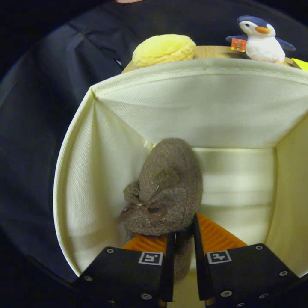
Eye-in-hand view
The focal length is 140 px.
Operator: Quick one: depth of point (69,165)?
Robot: Estimated at 10.2 cm.
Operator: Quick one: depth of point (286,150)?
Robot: Estimated at 12.4 cm.
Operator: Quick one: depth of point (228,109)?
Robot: Estimated at 10.6 cm.
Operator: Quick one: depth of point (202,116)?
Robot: Estimated at 12.5 cm.
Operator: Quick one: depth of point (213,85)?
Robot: Estimated at 8.4 cm.
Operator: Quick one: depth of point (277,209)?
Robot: Estimated at 13.1 cm.
